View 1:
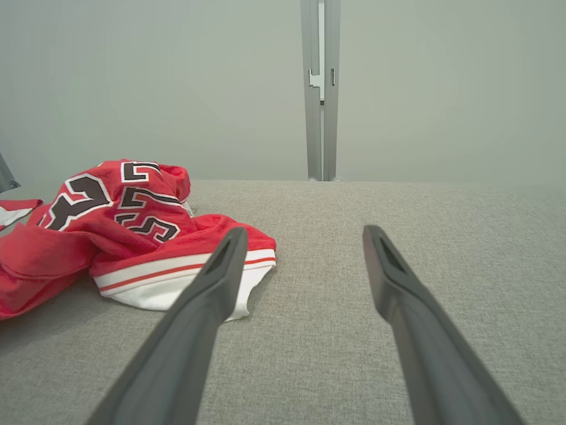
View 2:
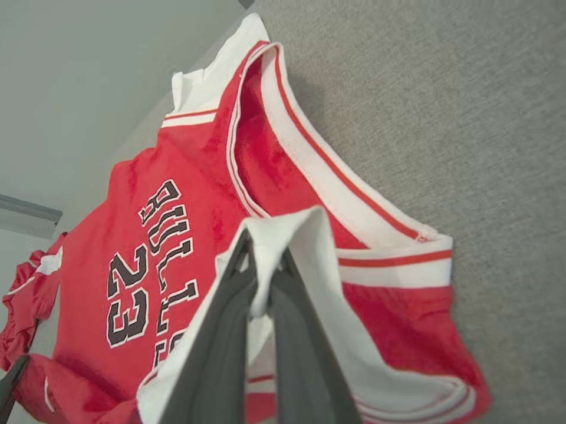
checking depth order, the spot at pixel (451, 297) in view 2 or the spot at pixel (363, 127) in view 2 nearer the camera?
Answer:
spot at pixel (451, 297) in view 2
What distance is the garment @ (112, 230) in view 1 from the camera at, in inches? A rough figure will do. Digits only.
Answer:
9
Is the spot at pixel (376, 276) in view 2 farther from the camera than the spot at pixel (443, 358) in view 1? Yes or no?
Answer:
yes
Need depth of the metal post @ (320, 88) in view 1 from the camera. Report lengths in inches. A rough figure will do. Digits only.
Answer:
26
